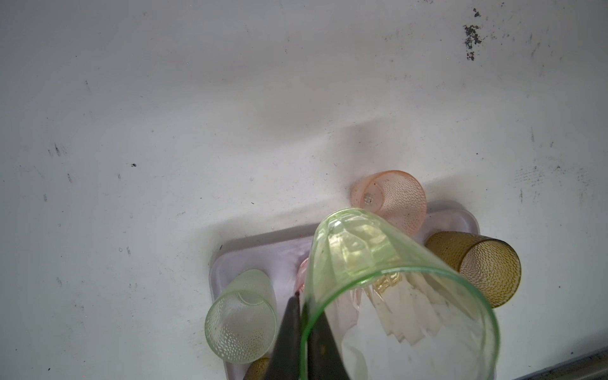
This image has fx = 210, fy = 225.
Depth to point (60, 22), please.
Around 0.275 metres.
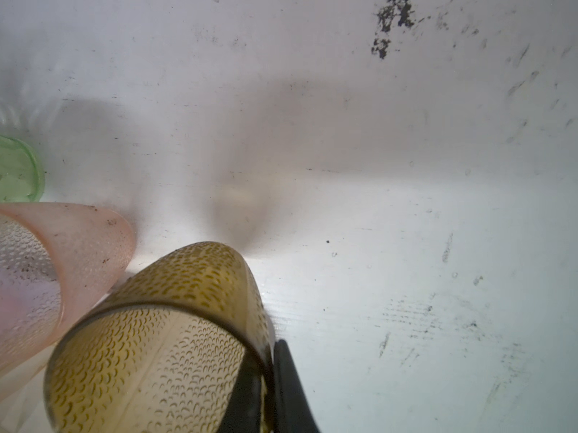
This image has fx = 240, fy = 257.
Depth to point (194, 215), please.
Around 0.179 metres.
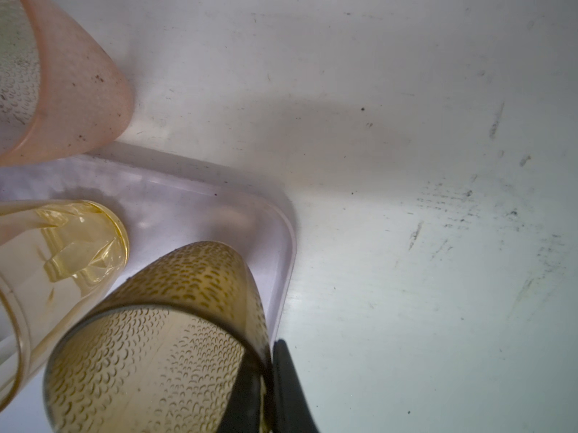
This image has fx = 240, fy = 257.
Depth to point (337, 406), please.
Around 0.214 metres.
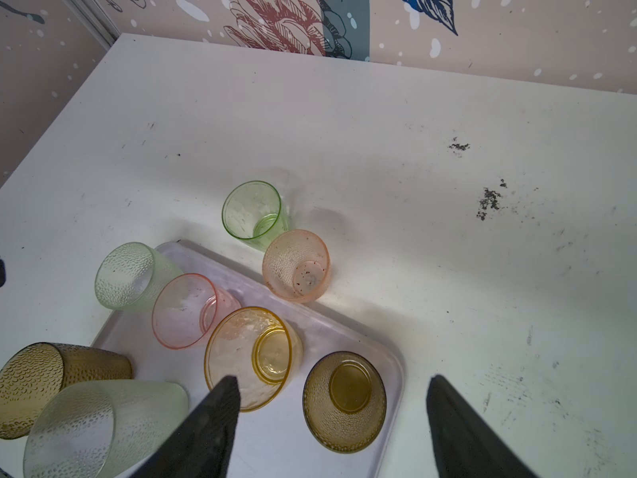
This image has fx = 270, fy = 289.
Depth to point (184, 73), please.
Around 0.554 metres.
